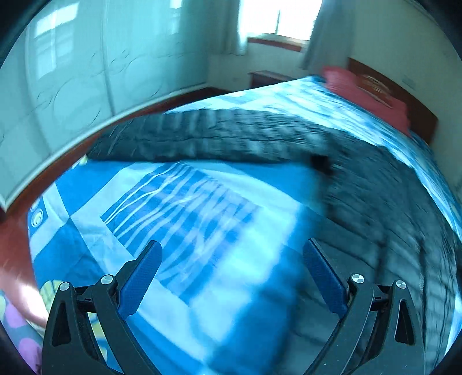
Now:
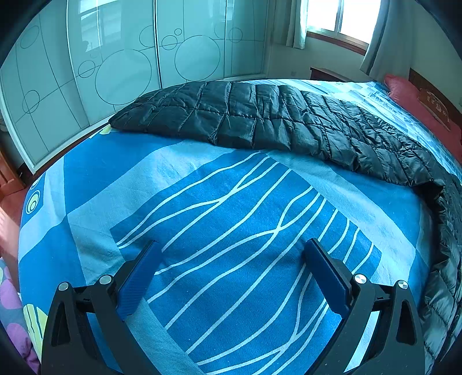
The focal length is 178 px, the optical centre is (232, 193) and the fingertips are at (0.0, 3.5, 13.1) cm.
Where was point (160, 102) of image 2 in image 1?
[117, 137]
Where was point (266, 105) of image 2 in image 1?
[185, 130]
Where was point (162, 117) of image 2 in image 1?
[120, 148]
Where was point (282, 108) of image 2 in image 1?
[196, 129]
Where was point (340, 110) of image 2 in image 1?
[244, 119]
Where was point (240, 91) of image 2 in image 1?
[168, 122]
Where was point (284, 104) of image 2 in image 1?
[198, 126]
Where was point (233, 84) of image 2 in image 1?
[165, 116]
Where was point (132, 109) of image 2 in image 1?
[100, 144]
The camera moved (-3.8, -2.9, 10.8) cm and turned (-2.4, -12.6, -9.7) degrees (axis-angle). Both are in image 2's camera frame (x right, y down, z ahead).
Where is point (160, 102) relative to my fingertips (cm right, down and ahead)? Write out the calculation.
Same point in image 1: (117, 137)
Lens distortion: too large to triangulate
Depth by eye: about 18.8 cm
Right of the camera: about -9.2 cm
Down from the camera: about -11.5 cm
Offset = (right, down, depth) - fingertips = (-9.2, -11.5, 18.8) - (0.0, 3.5, 13.1) = (-9.2, -15.0, 5.7) cm
Is that point where the fingertips would close? no
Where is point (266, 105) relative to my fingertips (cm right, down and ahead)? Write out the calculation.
Same point in image 1: (185, 130)
Lens distortion: too large to triangulate
Depth by eye: about 18.9 cm
Right of the camera: about 4.0 cm
Down from the camera: about -10.4 cm
Offset = (right, down, depth) - fingertips = (4.0, -10.4, 18.9) - (0.0, 3.5, 13.1) = (4.0, -13.9, 5.8) cm
Is that point where the fingertips would close? no
